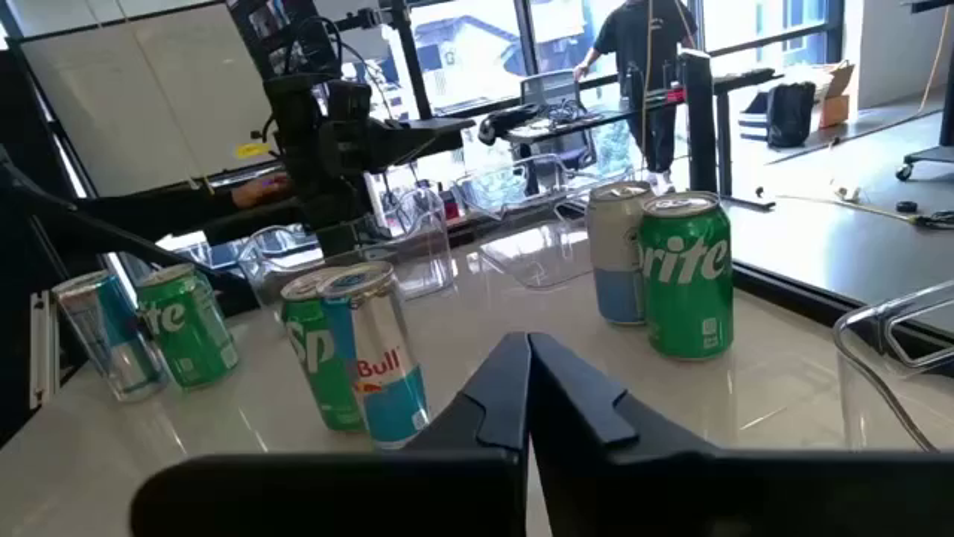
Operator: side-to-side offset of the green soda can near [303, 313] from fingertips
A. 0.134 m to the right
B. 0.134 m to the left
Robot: B
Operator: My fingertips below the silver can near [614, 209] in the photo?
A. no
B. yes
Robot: B
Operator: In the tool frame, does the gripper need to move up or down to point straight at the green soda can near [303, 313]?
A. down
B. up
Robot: A
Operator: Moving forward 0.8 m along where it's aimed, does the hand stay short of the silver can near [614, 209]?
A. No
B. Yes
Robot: A
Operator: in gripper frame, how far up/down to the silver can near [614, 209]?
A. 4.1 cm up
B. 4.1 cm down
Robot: B
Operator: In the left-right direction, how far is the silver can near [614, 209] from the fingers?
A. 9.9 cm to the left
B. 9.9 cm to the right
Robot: B
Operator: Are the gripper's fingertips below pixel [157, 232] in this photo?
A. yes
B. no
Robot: A
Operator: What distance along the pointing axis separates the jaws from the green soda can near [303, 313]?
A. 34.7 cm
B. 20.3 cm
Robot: B
